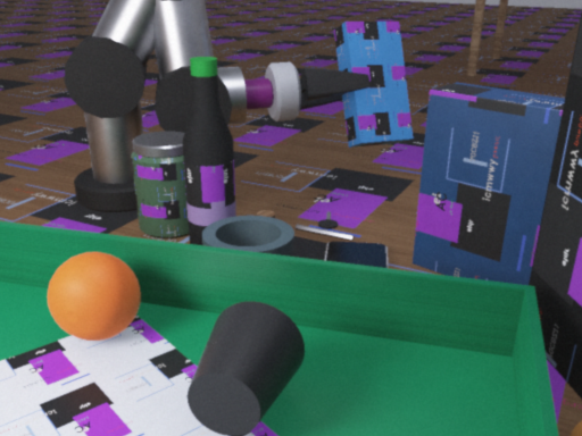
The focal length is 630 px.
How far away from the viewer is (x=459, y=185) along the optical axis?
27.11 inches

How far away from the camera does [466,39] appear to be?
277.6cm

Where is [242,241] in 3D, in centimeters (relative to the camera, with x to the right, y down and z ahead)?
(-5.9, 2.9, 77.1)

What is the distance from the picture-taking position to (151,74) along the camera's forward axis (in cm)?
193.6

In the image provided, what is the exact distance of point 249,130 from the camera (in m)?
1.34

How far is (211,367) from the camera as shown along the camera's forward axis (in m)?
0.45

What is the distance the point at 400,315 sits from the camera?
0.59m

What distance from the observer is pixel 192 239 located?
783mm

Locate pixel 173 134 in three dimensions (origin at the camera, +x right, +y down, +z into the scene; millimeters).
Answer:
(-153, -108, 830)

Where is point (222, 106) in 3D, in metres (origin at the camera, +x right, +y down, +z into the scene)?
(-0.093, -0.150, 0.862)

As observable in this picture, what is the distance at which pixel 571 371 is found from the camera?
538mm

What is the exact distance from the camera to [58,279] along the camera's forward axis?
1.855 feet
